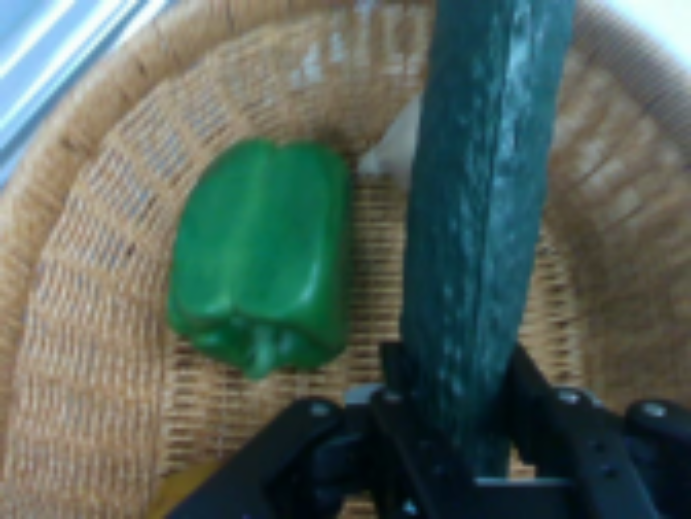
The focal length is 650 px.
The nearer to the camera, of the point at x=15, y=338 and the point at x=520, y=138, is the point at x=520, y=138.
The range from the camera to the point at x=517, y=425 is 147mm.
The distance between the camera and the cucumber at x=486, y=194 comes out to 141mm.
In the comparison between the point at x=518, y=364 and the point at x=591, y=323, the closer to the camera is the point at x=518, y=364.
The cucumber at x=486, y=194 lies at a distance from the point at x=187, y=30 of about 164mm.
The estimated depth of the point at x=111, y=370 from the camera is 267mm.
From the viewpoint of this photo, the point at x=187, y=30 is 255mm away.
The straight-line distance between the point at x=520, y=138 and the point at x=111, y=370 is 197mm.
